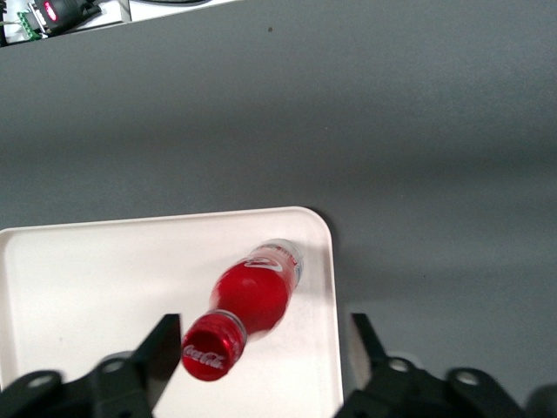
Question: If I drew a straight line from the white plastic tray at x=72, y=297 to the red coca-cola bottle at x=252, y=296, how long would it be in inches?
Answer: 10.6

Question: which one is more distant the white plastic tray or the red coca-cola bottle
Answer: white plastic tray

